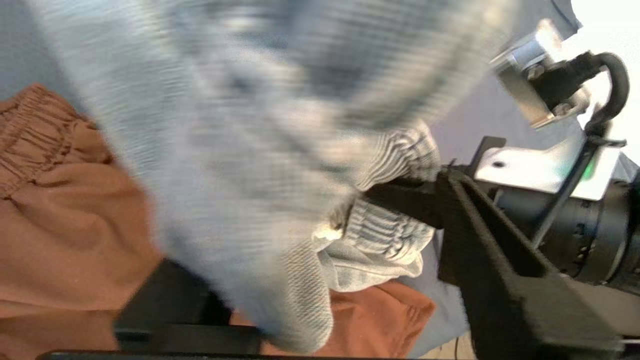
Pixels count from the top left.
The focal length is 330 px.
How much distance separates the camera from the surface at column 57, row 85? A rough figure will do. 29cm
Depth reading at the surface at column 378, row 215? A rough figure will do. 17cm
For this image, is the surface at column 103, row 147 less than 57cm away from the camera? Write 1 for yes and 0 for no. 1
Is it the surface at column 402, row 317 or the surface at column 28, row 152 that's closer to the camera? the surface at column 28, row 152
How distant is the surface at column 103, row 147 from the surface at column 402, row 317? A rough figure will do. 37cm
What's the as-the-crow-flies distance from the surface at column 378, row 215 to the surface at column 39, row 52? A rough figure will do. 34cm
how far is it the surface at column 28, row 152 to the surface at column 57, row 85
A rough figure will do. 8cm
I'm checking: the surface at column 43, row 107 further than 20cm from the camera? Write 1 for yes and 0 for no. 1
